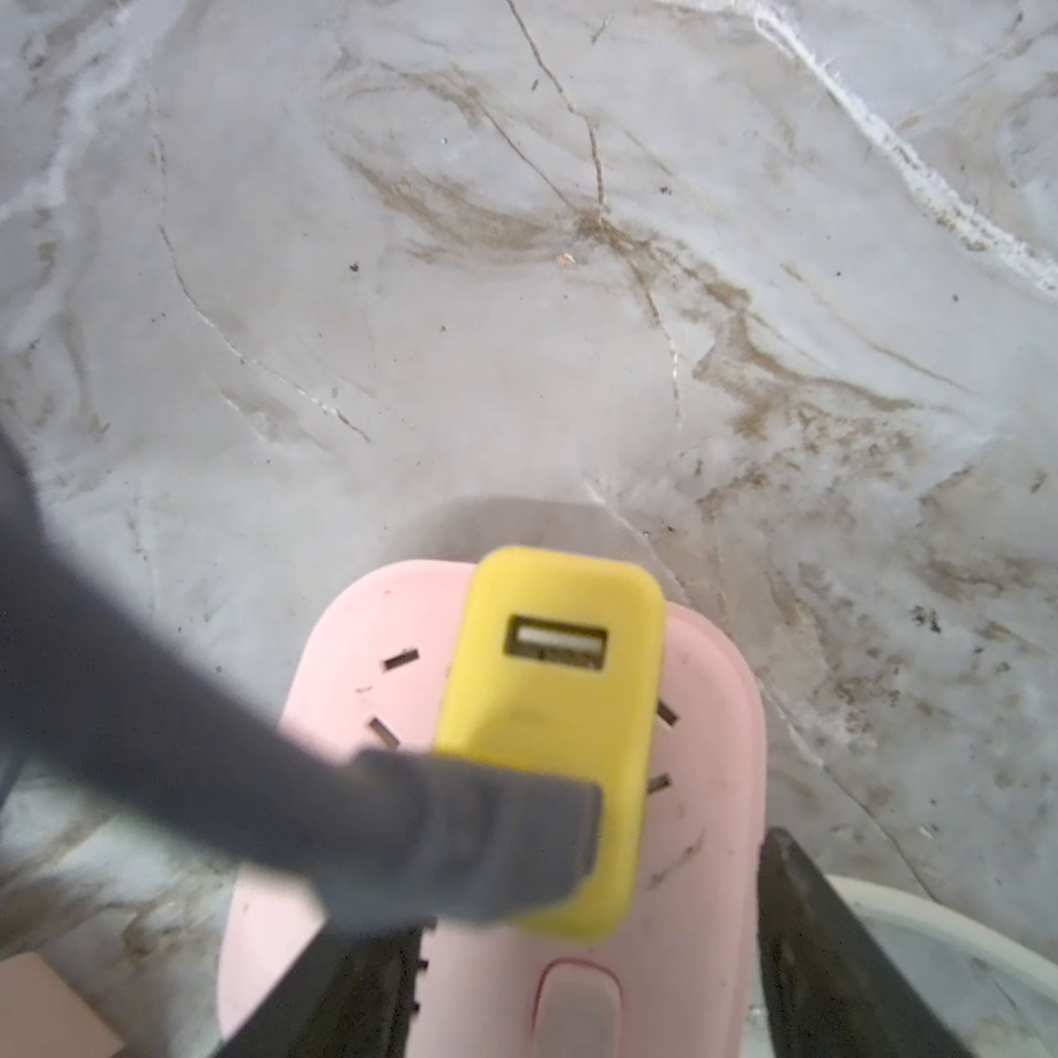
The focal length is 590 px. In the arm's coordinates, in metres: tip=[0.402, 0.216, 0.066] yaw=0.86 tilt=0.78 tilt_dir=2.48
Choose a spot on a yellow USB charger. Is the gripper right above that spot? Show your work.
Yellow USB charger: pixel (553, 713)
Going straight down, the gripper lands at: (595, 864)
Offset right in the picture: about -0.004 m
Offset up in the picture: about 0.020 m
Picture right, in the arm's axes = (cos(yaw), sin(yaw)) = (cos(0.86), sin(0.86)) = (0.652, 0.758)
Picture up, in the arm's axes = (-sin(yaw), cos(yaw)) = (-0.758, 0.652)
Move = offset right * picture right + offset up * picture up = -0.004 * (0.652, 0.758) + 0.020 * (-0.758, 0.652) = (-0.018, 0.010) m
Target = tip + move = (0.402, 0.216) + (-0.018, 0.010) = (0.384, 0.226) m
Distance to move = sqrt((-0.018)^2 + 0.010^2) = 0.021 m
Lined up (within 0.02 m)? 0.021 >= 0.02, so no
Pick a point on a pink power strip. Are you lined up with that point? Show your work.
Pink power strip: pixel (351, 696)
Going straight down, the gripper lands at: (595, 864)
Offset right in the picture: about -0.051 m
Offset up in the picture: about 0.025 m
Picture right, in the arm's axes = (cos(yaw), sin(yaw)) = (cos(0.86), sin(0.86)) = (0.652, 0.758)
Picture up, in the arm's axes = (-sin(yaw), cos(yaw)) = (-0.758, 0.652)
Move = offset right * picture right + offset up * picture up = -0.051 * (0.652, 0.758) + 0.025 * (-0.758, 0.652) = (-0.052, -0.022) m
Target = tip + move = (0.402, 0.216) + (-0.052, -0.022) = (0.350, 0.194) m
Distance to move = sqrt((-0.052)^2 + (-0.022)^2) = 0.056 m
Lined up (within 0.02 m)? 0.056 >= 0.02, so no
